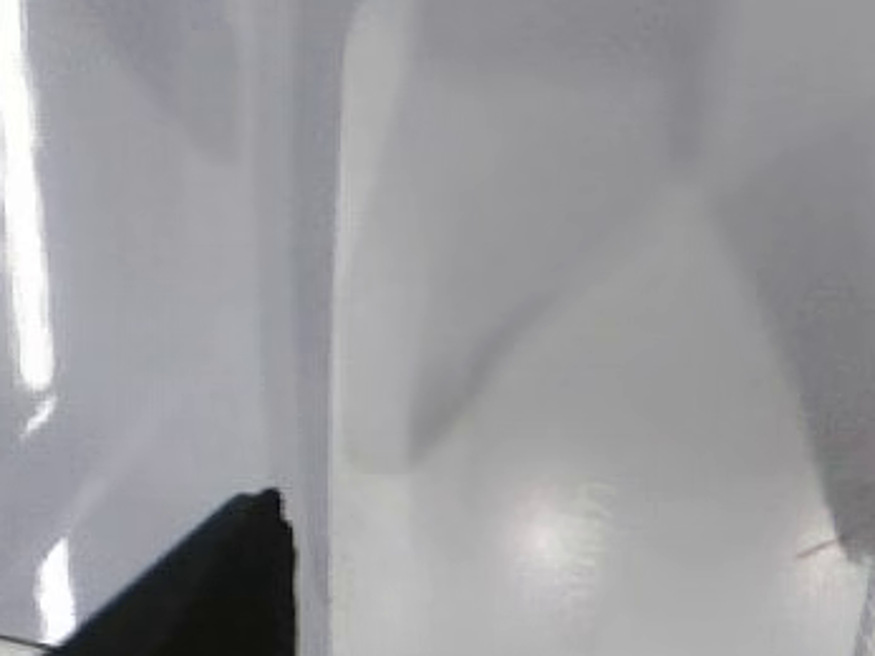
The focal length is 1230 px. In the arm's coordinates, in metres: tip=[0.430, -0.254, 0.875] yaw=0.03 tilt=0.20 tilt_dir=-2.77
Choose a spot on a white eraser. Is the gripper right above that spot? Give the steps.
White eraser: pixel (646, 379)
Where the gripper would land: (610, 480)
Gap right in the image ≈ 0.003 m
Gap up in the image ≈ 0.011 m
Image right, in the arm's axes = (cos(yaw), sin(yaw)) = (cos(0.03), sin(0.03)) = (1.000, 0.030)
Image up, in the arm's axes = (-sin(yaw), cos(yaw)) = (-0.030, 1.000)
Move = gap right × image right + gap up × image up = 0.003 × (1.000, 0.030) + 0.011 × (-0.030, 1.000) = (0.003, 0.011) m
Target = tip + move = (0.430, -0.254) + (0.003, 0.011) = (0.433, -0.243) m
Length of the move = √(0.003² + 0.011²) = 0.011 m
Lined up (within 0.02 m)? 0.011 < 0.02, so yes
